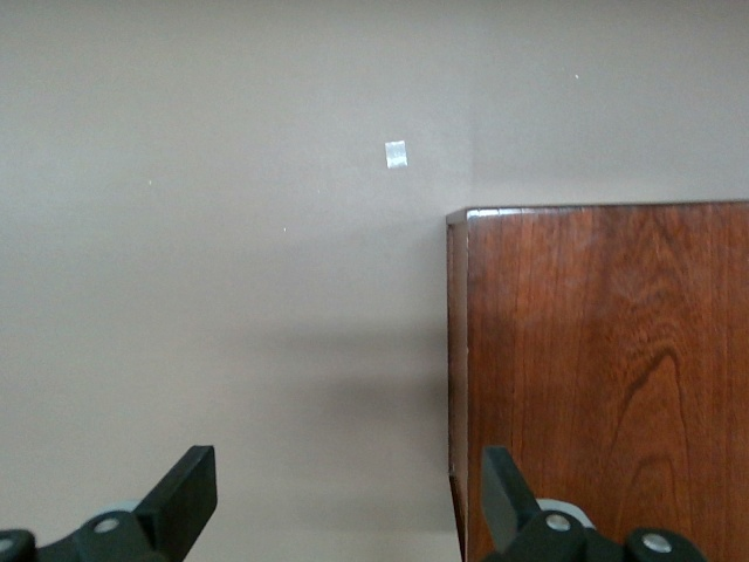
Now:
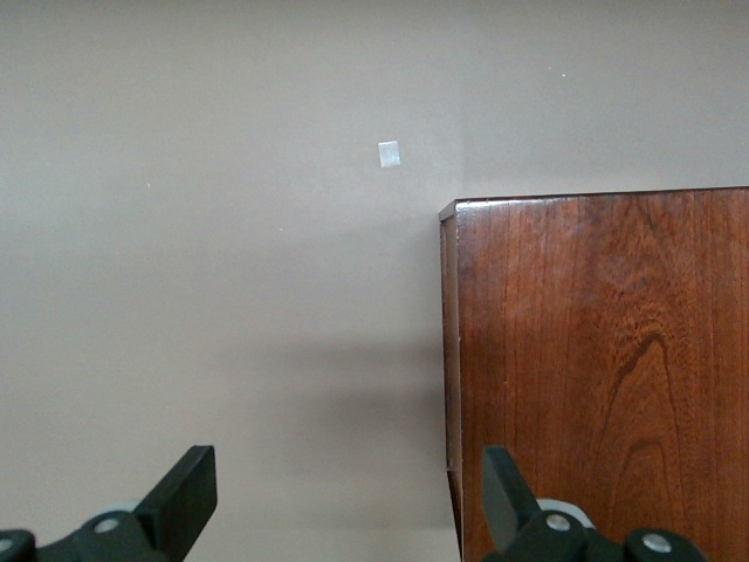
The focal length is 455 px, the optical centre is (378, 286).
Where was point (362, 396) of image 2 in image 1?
[364, 399]
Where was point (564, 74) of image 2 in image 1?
[577, 75]
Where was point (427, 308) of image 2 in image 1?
[432, 312]
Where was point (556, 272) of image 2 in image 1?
[568, 284]
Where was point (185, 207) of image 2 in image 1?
[187, 205]
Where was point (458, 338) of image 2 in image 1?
[466, 348]
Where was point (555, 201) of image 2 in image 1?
[569, 212]
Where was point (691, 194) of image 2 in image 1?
[709, 208]
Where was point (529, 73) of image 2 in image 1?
[541, 73]
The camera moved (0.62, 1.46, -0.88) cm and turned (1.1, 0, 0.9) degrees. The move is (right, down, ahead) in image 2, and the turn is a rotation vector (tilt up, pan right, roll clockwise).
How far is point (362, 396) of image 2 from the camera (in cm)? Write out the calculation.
Match in image 1: (364, 399)
Lens distortion: small
Without the rotation = (364, 399) rotated by (-1.1, 0, -0.9) degrees = (366, 409)
Parallax in y = 409 - 396 = 13 px
Pixels from centre = 409 - 286 = 123 px
Depth = (focal length × move down - pixels from centre × move ahead) / parallax = (455 × 1.46 - 123 × (-0.88)) / 13 = (664.3 - (-108.24)) / 13 = 772.54 / 13 = 59.4 cm
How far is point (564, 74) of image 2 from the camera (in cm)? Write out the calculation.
Match in image 1: (577, 75)
Lens distortion: small
Without the rotation = (577, 75) rotated by (-1.1, 0, -0.9) degrees = (572, 82)
Parallax in x = 572 - 564 = 8 px, too small to triangulate
Estimated depth ≈ 53.9 cm
